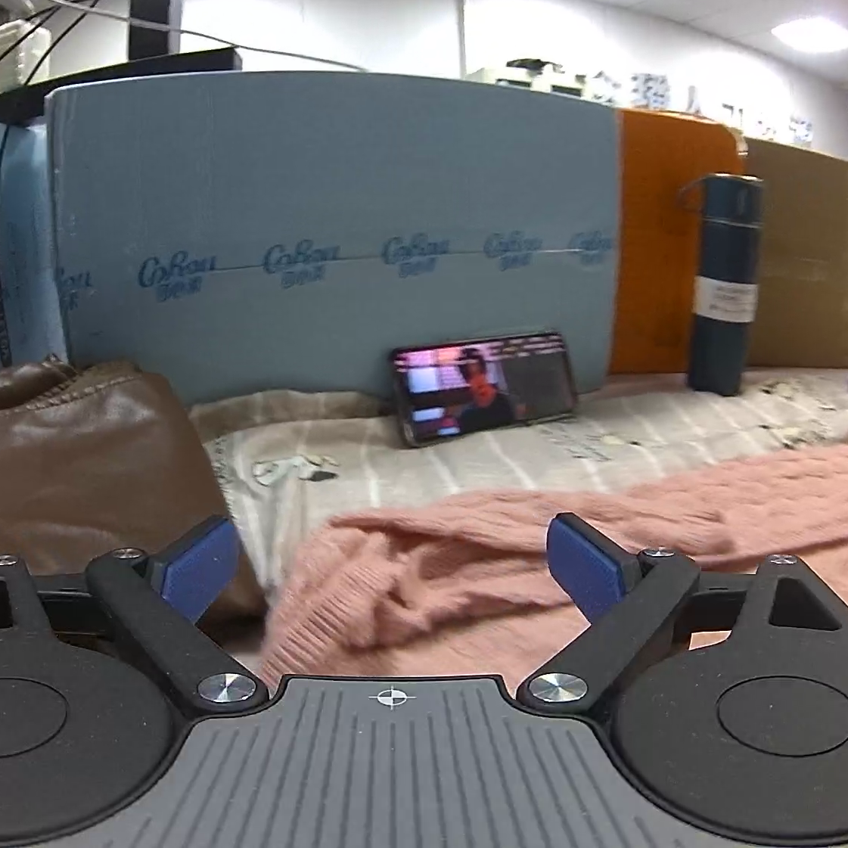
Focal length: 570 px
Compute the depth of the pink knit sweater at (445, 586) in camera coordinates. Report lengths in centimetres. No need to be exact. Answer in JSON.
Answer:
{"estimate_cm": 23}
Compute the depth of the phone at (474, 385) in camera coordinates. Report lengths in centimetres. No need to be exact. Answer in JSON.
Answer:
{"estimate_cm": 44}
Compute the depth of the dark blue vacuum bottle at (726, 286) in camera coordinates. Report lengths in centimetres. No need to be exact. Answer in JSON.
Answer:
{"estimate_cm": 48}
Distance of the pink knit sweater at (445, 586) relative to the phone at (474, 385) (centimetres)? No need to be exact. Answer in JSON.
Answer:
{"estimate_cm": 23}
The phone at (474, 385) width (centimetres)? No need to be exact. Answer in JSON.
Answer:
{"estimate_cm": 7}
